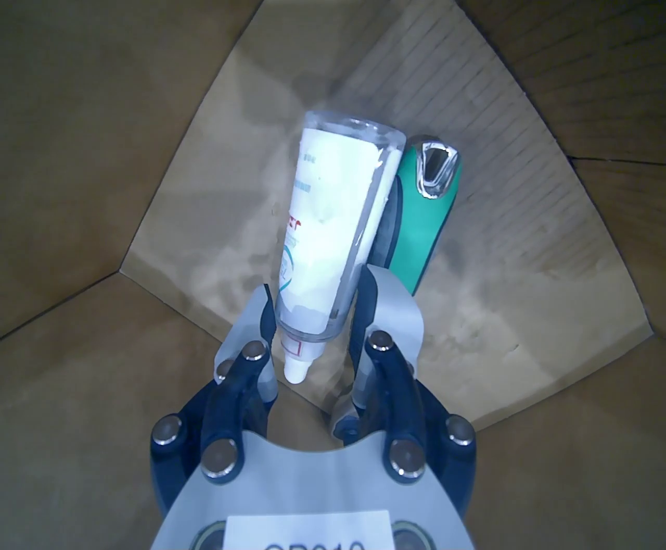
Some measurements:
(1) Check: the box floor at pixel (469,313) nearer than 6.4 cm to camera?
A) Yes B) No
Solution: B
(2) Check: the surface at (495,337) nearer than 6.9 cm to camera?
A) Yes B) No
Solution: B
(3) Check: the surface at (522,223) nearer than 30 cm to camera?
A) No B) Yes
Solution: B
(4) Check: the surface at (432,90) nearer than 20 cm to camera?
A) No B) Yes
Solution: B
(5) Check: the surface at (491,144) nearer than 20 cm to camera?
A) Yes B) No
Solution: A
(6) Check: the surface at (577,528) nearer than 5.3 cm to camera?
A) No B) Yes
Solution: A
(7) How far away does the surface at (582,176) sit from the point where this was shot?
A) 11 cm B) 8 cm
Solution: A
